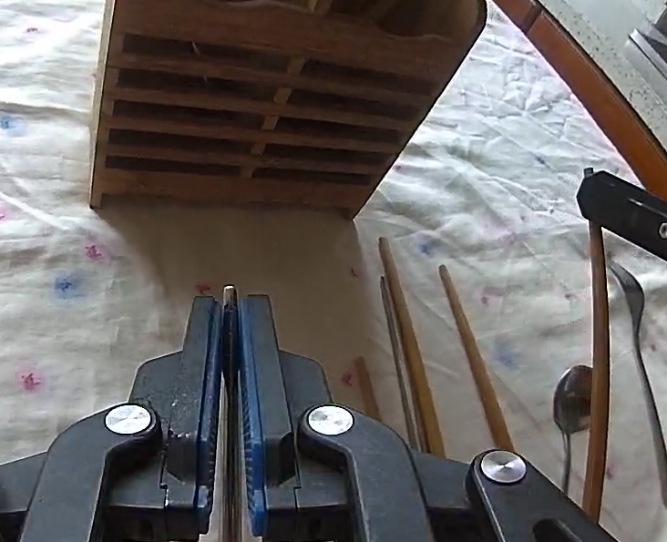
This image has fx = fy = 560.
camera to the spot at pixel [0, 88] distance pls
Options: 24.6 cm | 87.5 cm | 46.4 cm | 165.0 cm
24.6 cm
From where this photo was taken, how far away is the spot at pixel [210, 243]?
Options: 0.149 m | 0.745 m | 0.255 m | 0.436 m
0.255 m
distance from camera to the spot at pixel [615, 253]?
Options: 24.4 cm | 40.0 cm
40.0 cm
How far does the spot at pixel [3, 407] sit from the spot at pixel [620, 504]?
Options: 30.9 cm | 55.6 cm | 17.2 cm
30.9 cm
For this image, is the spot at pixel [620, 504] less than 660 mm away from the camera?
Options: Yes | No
Yes
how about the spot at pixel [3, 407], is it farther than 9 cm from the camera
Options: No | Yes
Yes
